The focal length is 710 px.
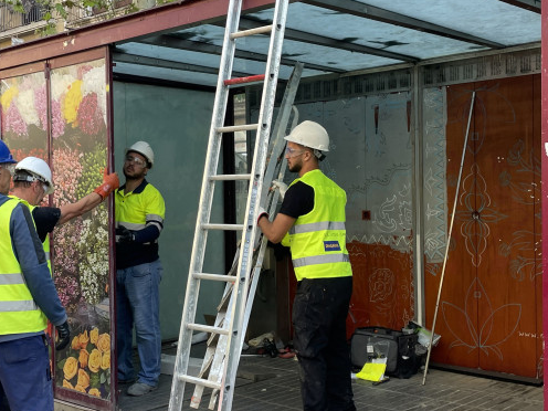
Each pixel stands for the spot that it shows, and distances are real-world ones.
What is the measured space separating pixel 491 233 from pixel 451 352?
3.70 feet

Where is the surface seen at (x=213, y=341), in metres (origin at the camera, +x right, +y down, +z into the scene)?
(-0.38, 0.85, 4.42)

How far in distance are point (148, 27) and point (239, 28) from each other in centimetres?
65

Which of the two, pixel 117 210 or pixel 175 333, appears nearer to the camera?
pixel 117 210

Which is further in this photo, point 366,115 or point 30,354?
point 366,115

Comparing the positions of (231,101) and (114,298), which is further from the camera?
(231,101)

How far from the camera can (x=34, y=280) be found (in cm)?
368

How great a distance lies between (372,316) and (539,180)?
1.99 m

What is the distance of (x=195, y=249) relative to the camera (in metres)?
4.27

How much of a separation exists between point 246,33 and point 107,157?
168cm

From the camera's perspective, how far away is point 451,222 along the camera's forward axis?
20.9 feet

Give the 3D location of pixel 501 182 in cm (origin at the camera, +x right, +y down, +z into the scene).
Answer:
(192, -19, 619)

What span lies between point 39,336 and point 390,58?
3981mm

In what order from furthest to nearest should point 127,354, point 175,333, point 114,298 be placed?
point 175,333
point 127,354
point 114,298

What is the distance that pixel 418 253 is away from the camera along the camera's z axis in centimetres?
660

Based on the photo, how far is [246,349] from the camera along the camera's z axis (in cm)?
734

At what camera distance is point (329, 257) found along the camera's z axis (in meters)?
4.60

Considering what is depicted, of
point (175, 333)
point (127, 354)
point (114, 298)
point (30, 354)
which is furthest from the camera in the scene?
point (175, 333)

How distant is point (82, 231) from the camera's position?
221 inches

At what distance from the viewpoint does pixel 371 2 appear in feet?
15.0

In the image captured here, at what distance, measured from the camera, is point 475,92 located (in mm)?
6322

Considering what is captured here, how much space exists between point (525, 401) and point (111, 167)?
3614 mm

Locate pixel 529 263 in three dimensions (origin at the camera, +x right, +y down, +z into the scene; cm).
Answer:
(210, 48, 600)
